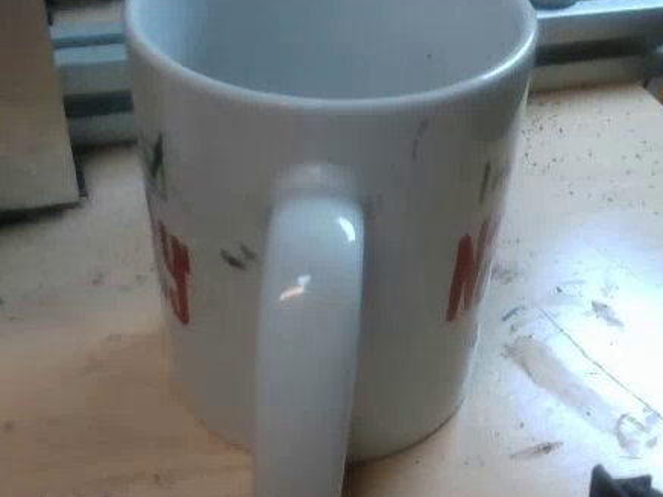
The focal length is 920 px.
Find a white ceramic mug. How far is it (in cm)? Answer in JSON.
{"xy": [329, 134], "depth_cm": 16.4}
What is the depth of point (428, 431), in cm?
23.4
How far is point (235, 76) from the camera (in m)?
0.23
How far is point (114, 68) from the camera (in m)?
0.31
